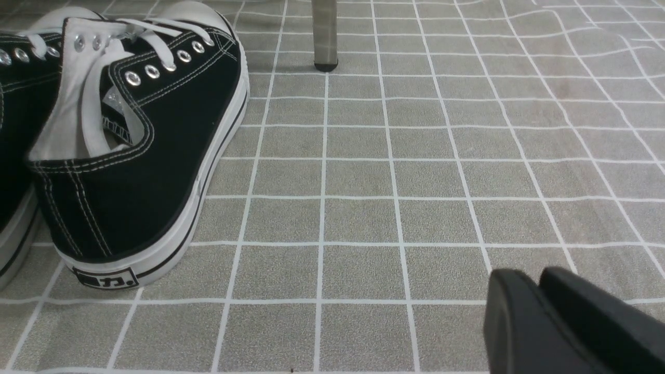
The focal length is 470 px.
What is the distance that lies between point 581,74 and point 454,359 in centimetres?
33.3

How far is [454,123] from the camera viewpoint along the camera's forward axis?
1.249ft

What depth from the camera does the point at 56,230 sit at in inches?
8.77

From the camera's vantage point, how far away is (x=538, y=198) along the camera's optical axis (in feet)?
1.048

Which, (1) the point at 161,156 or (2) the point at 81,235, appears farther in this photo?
(1) the point at 161,156

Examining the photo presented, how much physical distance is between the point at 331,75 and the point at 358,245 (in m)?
0.200

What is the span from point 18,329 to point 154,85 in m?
0.155

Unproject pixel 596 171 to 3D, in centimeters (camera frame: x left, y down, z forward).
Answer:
(-18.3, -1.8, 34.2)

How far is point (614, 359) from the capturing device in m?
0.080

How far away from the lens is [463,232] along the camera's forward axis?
0.294 m

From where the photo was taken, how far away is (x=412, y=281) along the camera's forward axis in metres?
0.266

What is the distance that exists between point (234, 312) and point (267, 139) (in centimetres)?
15.0

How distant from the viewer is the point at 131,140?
0.283m

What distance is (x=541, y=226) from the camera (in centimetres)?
30.1

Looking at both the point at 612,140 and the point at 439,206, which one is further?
the point at 612,140

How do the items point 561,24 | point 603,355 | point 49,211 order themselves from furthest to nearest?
point 561,24 → point 49,211 → point 603,355

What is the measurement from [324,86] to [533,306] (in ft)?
1.126

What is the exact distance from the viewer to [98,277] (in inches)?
9.52

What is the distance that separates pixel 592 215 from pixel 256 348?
0.228 metres

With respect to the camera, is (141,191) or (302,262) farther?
(302,262)

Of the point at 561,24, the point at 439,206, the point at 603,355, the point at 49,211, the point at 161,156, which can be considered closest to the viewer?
the point at 603,355

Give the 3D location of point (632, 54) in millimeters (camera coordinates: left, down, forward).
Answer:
(-291, -142, 475)

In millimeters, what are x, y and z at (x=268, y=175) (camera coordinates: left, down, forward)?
(51, -14, 327)
